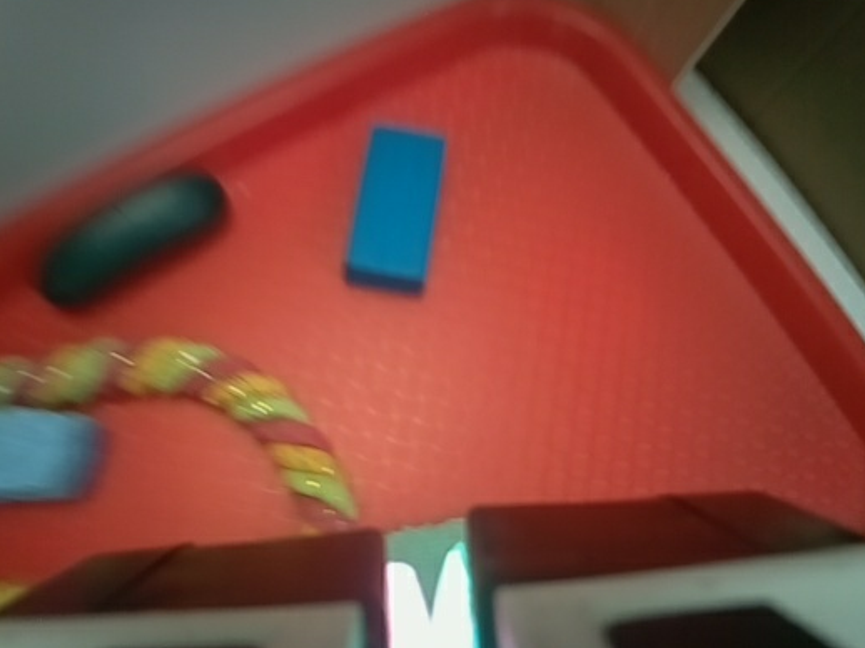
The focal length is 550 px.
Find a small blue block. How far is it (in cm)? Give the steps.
Location: (388, 258)
Edges: (359, 203), (435, 216)
Size in the image = √((435 - 359)² + (216 - 203)²) = 77 px
True size ≈ 2.9 cm
Distance = focal length × true size / size in the image = 550 × 2.9 / 77 = 20.7 cm
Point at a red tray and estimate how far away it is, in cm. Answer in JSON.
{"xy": [622, 334], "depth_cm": 22.3}
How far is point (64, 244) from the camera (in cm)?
18.8
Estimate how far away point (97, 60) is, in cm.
16.9
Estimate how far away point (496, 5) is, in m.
0.235
